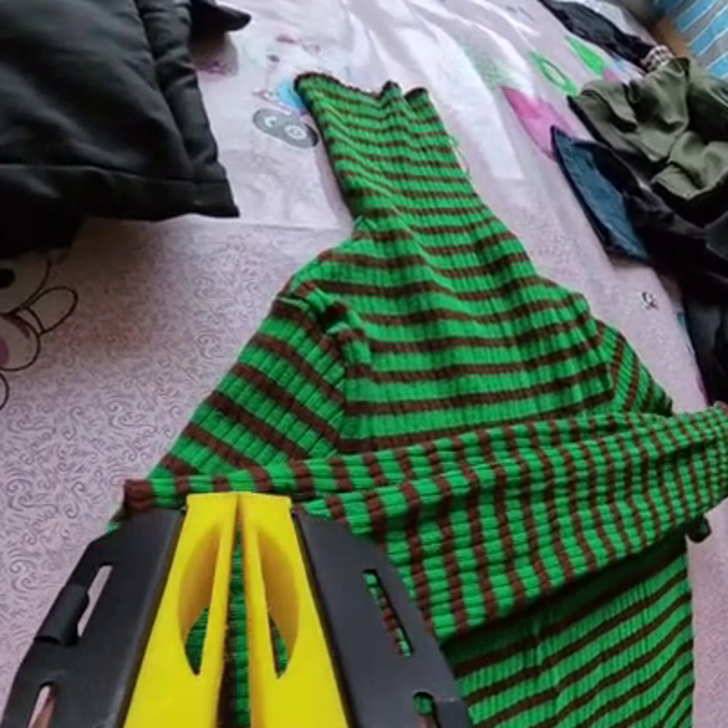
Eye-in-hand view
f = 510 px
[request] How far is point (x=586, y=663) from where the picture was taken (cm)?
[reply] 31.2 centimeters.
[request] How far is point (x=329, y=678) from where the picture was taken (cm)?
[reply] 7.0 centimeters.
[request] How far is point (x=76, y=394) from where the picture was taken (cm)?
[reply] 23.3 centimeters.
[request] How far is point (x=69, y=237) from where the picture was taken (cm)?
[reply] 25.2 centimeters.
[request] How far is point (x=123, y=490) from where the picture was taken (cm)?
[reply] 21.2 centimeters.
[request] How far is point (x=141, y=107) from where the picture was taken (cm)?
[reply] 23.6 centimeters.
